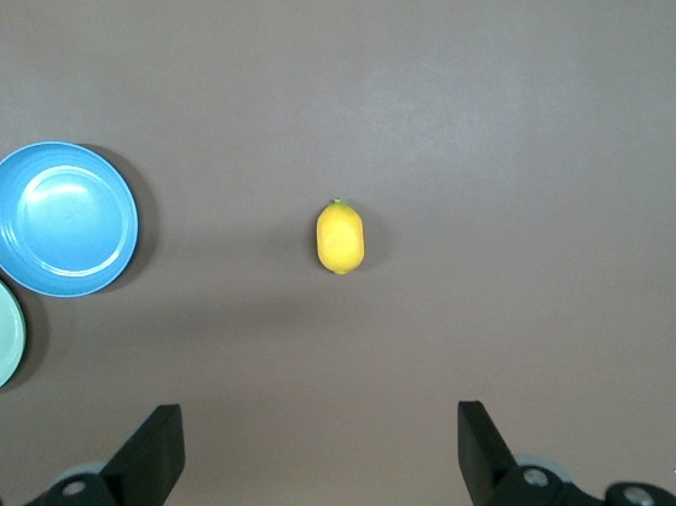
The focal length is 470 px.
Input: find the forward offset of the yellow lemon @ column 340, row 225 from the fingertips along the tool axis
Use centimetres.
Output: 39.9 centimetres
